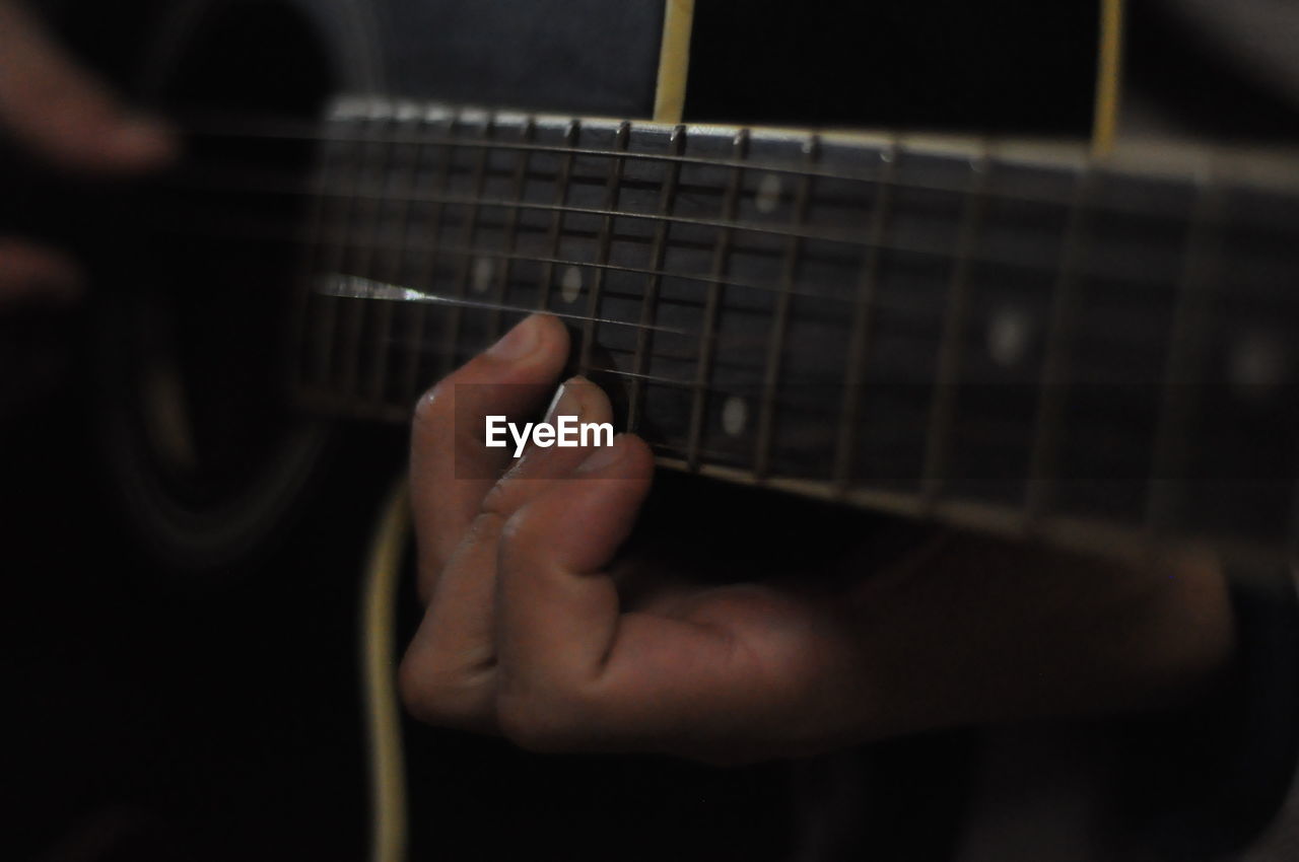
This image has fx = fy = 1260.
Judging from the image, how far is the fret near (x=1185, y=360) from pixel (x=600, y=520)? [cm] Round it.
Answer: 9
depth of pixel (x=600, y=520)
[cm] Round it.
Answer: 21
So how far away from us is the fret near (x=1185, y=360) in this picture? [cm] Round it.
Answer: 17
I'd like the distance from the camera to pixel (x=898, y=639). [cm] Round it.
Answer: 23
